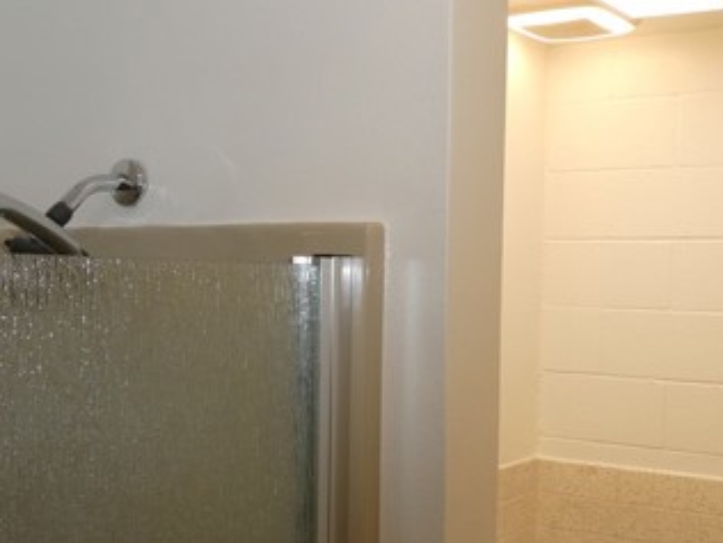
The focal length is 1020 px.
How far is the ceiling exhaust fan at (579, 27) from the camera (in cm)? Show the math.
Opposite edges: (512, 31), (627, 19)
Real span ≈ 31.4 cm
Span in pixels = √((627 - 512)² + (31 - 19)²) = 116 px
Distance = focal length · real span / span in pixels = 1020 · 31.4 / 116 = 276.1 cm
